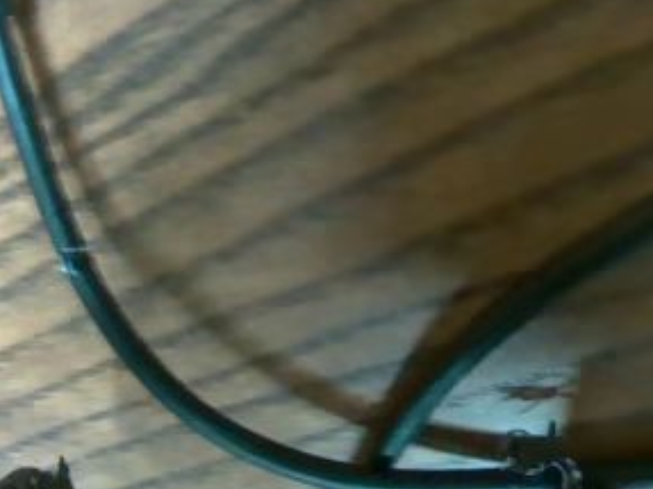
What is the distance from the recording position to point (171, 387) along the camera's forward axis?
0.366ft

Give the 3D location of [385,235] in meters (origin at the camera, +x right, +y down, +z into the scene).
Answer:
(0.008, -0.001, 0.095)

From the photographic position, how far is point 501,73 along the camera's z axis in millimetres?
85

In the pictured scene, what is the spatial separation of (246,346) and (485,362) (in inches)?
1.33

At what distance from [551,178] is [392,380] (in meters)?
0.04

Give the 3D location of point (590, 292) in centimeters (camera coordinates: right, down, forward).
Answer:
(3.2, 0.6, 9.1)

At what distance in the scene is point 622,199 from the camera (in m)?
0.09

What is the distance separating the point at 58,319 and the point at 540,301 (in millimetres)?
72

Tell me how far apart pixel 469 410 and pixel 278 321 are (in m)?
0.03

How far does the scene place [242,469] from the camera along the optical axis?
115 millimetres

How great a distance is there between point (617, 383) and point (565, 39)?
43mm

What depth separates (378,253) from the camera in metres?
0.10

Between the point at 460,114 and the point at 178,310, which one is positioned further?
the point at 178,310

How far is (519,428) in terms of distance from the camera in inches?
3.92

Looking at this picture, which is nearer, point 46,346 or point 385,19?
point 385,19

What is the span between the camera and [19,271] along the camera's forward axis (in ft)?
0.37

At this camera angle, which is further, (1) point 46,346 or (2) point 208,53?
(1) point 46,346

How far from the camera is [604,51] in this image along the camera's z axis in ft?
0.27

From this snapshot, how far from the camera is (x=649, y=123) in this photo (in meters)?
0.08

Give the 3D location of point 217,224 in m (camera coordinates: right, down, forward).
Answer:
(-0.015, -0.003, 0.101)
